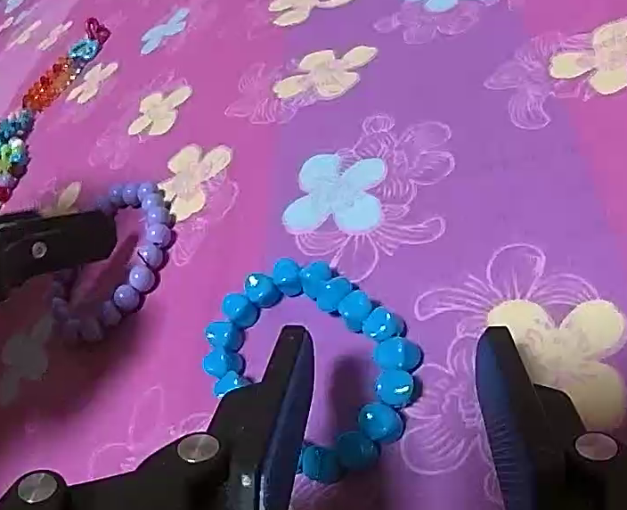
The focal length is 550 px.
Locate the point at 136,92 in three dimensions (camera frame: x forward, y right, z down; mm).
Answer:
(288, -101, -88)

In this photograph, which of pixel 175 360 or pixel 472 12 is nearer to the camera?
pixel 175 360

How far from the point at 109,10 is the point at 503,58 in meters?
0.349

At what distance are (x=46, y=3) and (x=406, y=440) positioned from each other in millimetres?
611

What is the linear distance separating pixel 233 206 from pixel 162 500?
0.461 feet

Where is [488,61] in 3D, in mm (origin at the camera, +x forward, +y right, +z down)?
(190, 65, -73)

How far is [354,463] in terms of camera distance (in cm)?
12.8

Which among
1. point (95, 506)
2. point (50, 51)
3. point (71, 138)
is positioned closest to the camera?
point (95, 506)

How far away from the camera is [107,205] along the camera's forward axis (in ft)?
0.759

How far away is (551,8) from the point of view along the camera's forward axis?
19.4cm

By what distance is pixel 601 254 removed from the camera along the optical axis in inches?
5.17

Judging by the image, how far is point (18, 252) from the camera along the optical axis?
15.6 centimetres

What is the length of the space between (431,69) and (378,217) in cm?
7.1

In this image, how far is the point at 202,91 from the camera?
257 millimetres

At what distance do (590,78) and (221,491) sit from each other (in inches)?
6.73

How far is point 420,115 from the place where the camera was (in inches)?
7.36

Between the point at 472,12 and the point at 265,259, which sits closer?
the point at 265,259

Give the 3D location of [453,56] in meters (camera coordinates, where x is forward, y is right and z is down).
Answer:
(0.199, 0.054, -0.077)

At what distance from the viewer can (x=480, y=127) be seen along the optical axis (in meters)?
0.173

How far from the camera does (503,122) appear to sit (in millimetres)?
170

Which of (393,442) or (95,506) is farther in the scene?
(393,442)

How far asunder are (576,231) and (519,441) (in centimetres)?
7.8

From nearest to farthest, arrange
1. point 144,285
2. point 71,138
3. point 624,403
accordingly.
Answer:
point 624,403 → point 144,285 → point 71,138
